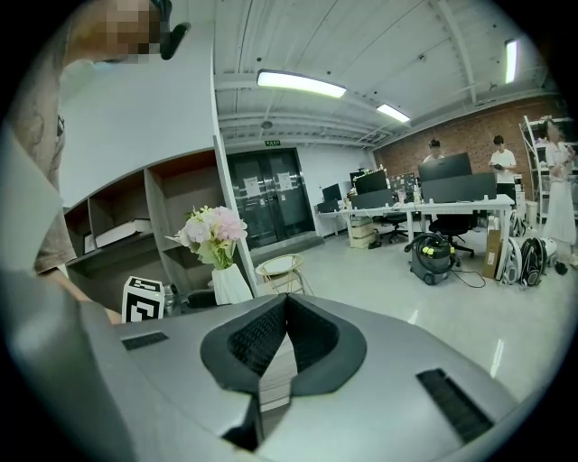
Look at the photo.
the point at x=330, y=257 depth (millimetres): 2507
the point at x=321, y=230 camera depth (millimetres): 3759
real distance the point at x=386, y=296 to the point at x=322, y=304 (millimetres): 1544
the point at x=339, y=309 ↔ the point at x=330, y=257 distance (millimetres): 2592
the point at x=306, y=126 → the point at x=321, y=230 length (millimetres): 2691
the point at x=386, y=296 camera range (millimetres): 1122
